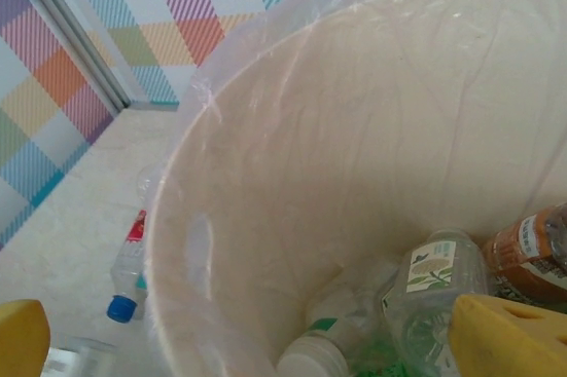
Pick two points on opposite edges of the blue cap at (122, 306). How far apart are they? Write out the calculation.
Actual size ≈ 2.9 cm
Edge pixels: (115, 321), (127, 298)
Size in pixels = √((127 - 115)² + (321 - 298)²) = 26 px
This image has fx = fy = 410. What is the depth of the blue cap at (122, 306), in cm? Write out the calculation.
Distance from the camera = focal length · actual size / size in pixels = 410 · 2.9 / 26 = 45.7 cm
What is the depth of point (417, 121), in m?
0.294
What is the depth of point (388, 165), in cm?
32.2
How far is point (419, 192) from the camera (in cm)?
33.9
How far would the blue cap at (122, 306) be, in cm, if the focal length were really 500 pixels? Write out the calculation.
Distance from the camera = focal length · actual size / size in pixels = 500 · 2.9 / 26 = 55.8 cm
